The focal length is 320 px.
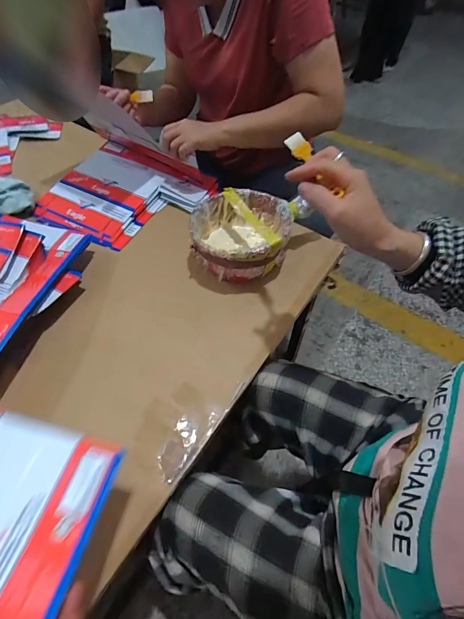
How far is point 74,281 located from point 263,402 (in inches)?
16.01

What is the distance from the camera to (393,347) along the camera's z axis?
4.715 feet

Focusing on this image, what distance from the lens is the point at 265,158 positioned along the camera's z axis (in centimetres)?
91.2

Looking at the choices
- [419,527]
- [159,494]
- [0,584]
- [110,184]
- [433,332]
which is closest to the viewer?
[419,527]

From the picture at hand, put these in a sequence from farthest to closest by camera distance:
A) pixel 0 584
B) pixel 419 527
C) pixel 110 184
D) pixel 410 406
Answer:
pixel 110 184, pixel 410 406, pixel 0 584, pixel 419 527

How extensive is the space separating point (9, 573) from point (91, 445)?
0.380ft

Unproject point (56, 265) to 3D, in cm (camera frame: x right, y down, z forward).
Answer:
(-33.2, -8.4, 59.4)

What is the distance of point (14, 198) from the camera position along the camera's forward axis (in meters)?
0.72

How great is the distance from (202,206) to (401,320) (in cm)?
128.7

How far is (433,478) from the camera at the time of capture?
0.21 m

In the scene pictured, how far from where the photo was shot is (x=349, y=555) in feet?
1.43

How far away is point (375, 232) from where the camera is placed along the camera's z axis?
0.35 metres

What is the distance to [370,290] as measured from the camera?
5.198ft

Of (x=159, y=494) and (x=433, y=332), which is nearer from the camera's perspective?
(x=159, y=494)

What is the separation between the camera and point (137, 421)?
47.6 cm

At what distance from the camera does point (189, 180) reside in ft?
2.65

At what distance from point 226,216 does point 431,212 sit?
1.80 metres

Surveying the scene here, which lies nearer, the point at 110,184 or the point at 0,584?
the point at 0,584

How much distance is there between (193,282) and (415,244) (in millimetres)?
414

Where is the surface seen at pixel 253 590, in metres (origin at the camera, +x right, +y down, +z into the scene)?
(0.025, 0.327, 0.375)

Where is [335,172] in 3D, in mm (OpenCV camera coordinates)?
(111, -147, 343)

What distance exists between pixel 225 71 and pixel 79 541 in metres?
0.96
